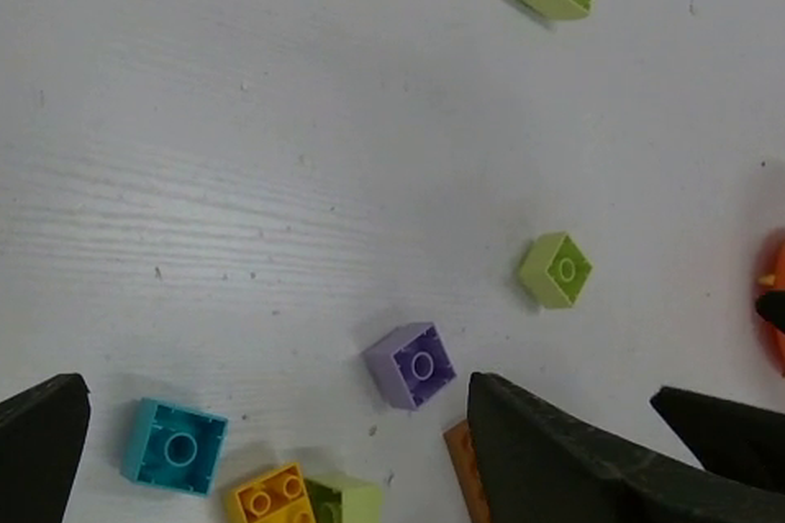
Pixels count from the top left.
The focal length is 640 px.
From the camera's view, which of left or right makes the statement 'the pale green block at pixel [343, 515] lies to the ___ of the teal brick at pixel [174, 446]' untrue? left
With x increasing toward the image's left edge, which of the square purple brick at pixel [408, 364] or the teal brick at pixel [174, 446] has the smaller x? the square purple brick
